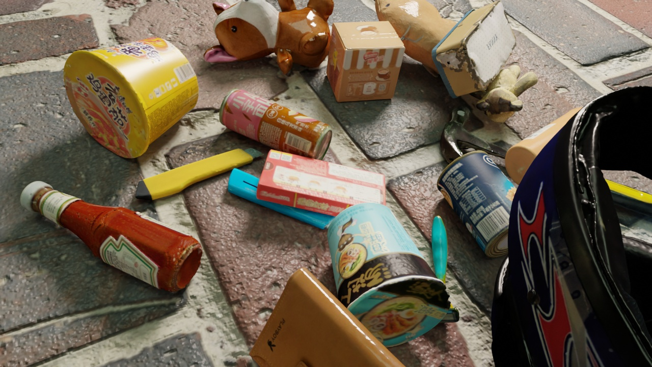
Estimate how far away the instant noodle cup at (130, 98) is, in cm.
59.9
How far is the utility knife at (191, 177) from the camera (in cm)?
58.9
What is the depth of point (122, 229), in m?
0.466
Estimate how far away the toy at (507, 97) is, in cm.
73.7
